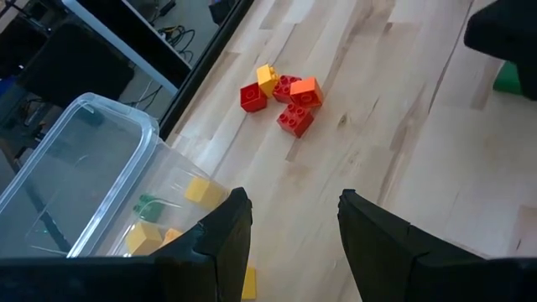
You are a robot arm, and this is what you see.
- Looking at this photo, which side of the yellow block at (x=267, y=76) holds the green block at (x=506, y=83), left or right?
= right
- By the rule that equal-sized things look smaller with distance, which of two equal-sized objects at these positions would seem largest, the yellow block at (x=267, y=76) or the green block at (x=506, y=83)?
= the green block
- If the green block at (x=506, y=83) were mistakenly moved to exactly where the yellow cube at (x=205, y=193) is, would it shift to the right or left?
= left
- Wedging a spacer between the orange brick at (x=306, y=93) and the yellow cube at (x=205, y=193), should it be placed just right or left of the yellow cube at (x=205, y=193) in the image?
= right
- Which is nearer to bumping into the bottom border of the picture: the yellow block at (x=267, y=76) or the yellow cube at (x=205, y=193)?
= the yellow cube
